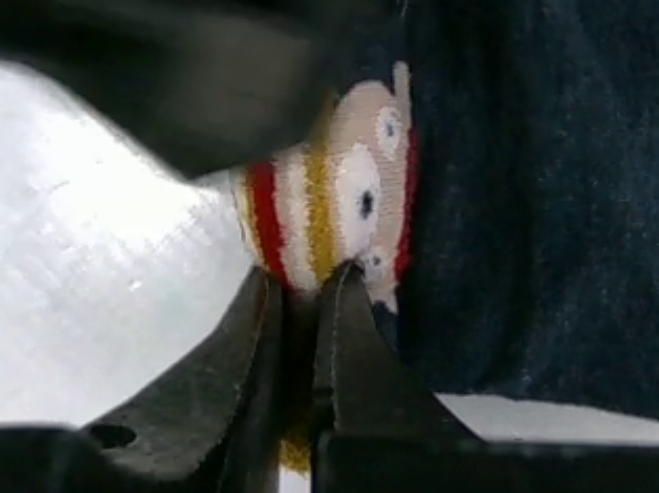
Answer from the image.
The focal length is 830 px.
> Who's farther from the camera here, the spot at x=622, y=366 or the spot at x=383, y=108?
the spot at x=622, y=366
> Say the depth of the spot at x=445, y=179.
about 0.157 metres
> closer one? the spot at x=458, y=282 / the spot at x=286, y=403
the spot at x=286, y=403
> how far away is the spot at x=555, y=30 from the camera in this shot
about 0.147 metres
> Distance, the spot at x=555, y=30 to the spot at x=286, y=403?
about 0.085 metres
> distance from camera to the spot at x=471, y=45?
about 0.151 metres
> How much is the distance from the spot at x=622, y=366 to the spot at x=458, y=282?
about 0.034 metres
